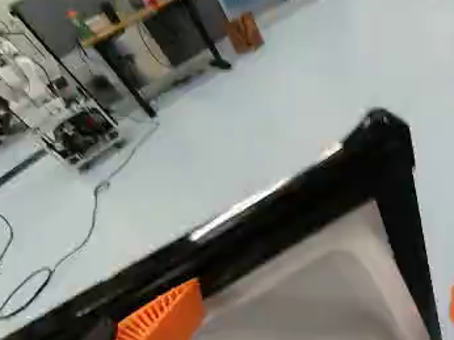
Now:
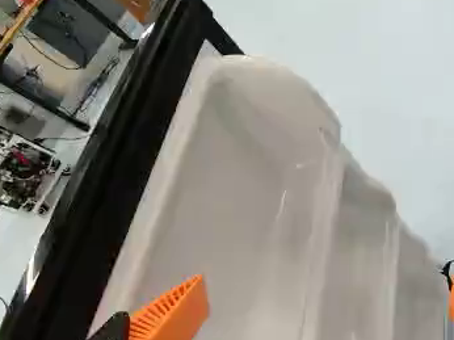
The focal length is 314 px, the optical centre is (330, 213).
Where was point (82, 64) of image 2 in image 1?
[173, 65]
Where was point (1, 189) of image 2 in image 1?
[59, 138]
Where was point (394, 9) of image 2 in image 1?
[437, 114]
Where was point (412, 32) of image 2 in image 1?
[445, 137]
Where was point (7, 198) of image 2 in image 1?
[60, 147]
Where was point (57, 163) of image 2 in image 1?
[114, 134]
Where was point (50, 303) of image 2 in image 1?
moved
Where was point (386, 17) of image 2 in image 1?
[428, 118]
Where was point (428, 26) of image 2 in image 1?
out of view
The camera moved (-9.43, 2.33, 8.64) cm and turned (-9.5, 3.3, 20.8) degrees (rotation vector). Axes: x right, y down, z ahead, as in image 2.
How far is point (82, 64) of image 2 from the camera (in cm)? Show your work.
Match in image 1: (173, 65)
Lens distortion: too large to triangulate
Depth by eye ≈ 294.0 cm
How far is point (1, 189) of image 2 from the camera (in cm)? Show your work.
Match in image 1: (59, 138)
Lens distortion: too large to triangulate
Depth by eye ≈ 221.6 cm
